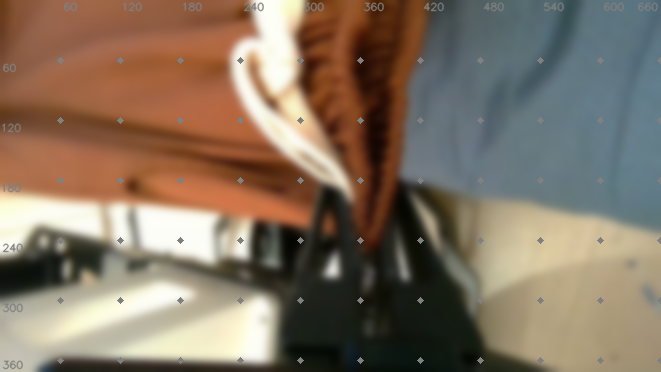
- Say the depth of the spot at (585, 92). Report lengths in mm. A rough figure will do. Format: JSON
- {"answer_mm": 157}
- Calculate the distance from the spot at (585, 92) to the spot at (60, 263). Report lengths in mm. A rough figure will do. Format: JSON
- {"answer_mm": 623}
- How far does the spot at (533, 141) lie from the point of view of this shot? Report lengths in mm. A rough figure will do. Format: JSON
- {"answer_mm": 174}
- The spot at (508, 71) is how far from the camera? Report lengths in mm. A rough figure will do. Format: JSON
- {"answer_mm": 170}
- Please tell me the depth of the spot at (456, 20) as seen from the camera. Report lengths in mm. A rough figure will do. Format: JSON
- {"answer_mm": 174}
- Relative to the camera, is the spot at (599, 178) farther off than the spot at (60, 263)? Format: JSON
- {"answer": false}
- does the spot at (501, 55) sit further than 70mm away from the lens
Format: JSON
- {"answer": true}
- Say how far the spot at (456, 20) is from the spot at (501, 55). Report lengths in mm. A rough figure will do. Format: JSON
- {"answer_mm": 29}
